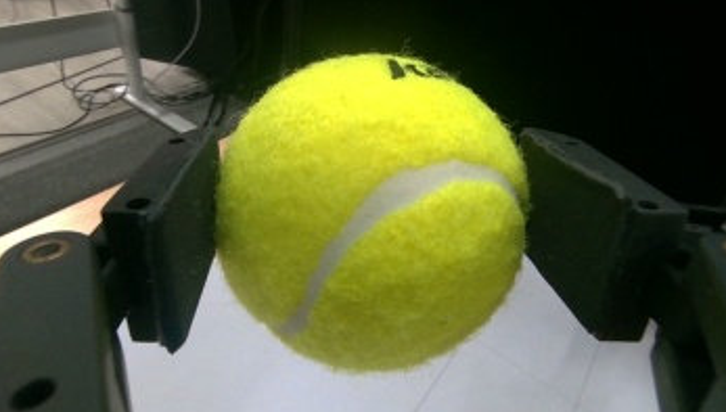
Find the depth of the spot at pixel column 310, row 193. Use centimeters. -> Maybe 6.7 cm.
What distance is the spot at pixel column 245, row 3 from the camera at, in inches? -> I'd say 63.6 in.
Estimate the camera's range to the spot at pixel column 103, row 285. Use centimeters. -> 6.6 cm, roughly.
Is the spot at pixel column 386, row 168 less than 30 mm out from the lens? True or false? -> False.
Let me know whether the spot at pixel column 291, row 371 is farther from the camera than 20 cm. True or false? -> True.
